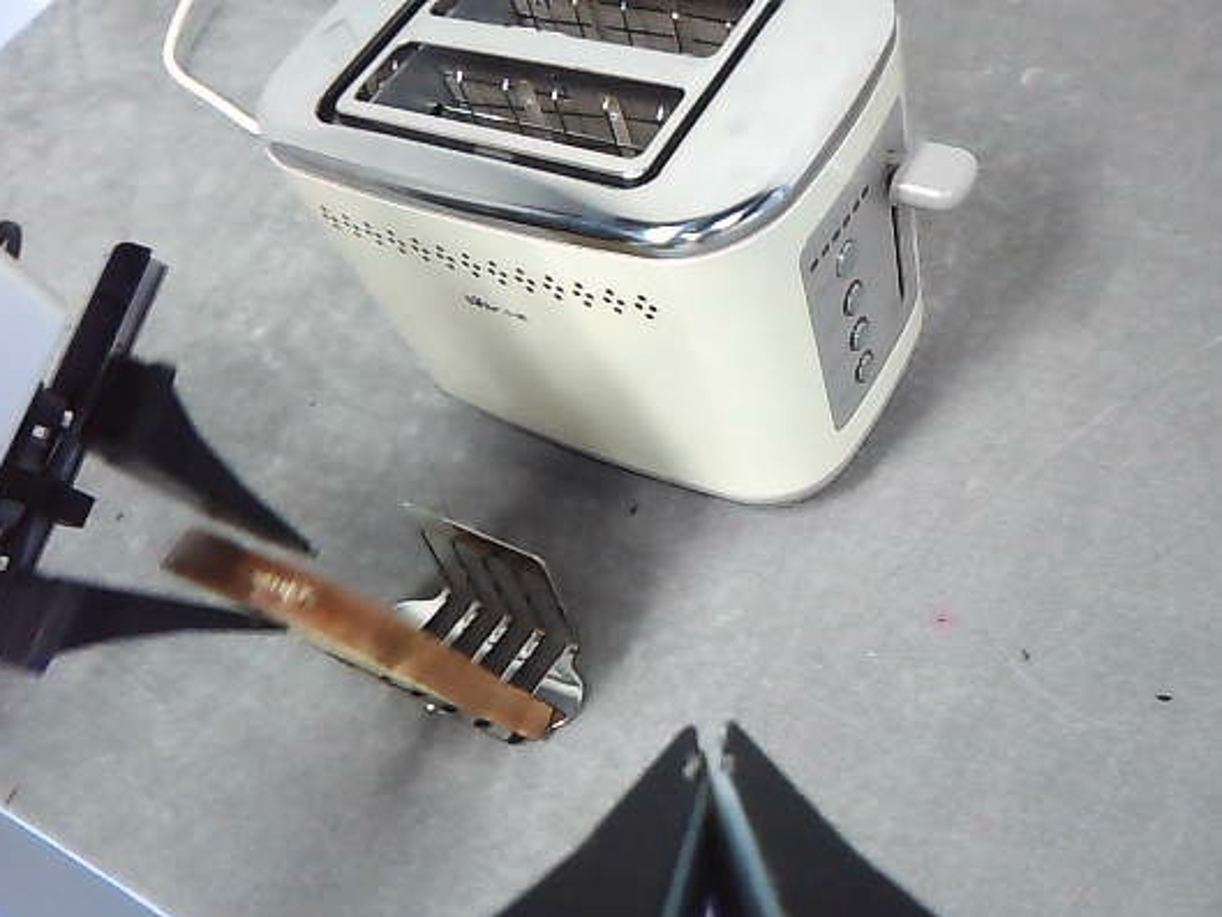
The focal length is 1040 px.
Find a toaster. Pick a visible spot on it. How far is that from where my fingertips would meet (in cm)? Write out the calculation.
Where the fingertips would meet: at (719, 800), depth ~ 12.3 cm
Toaster: at (629, 218), depth ~ 33.8 cm
Ahead = object depth - fingertip depth = 33.8 - 12.3 = 21.5 cm
Right of the fingertips ~ -2.8 cm
Down from the fingertips ~ -13.8 cm
Distance = sqrt(ahead**2 + right**2 + down**2) = sqrt(21.5**2 + (-2.8)**2 + (-13.8)**2) = 25.7 cm
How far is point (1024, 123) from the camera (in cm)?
57.1
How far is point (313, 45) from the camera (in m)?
0.43
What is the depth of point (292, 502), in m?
0.56
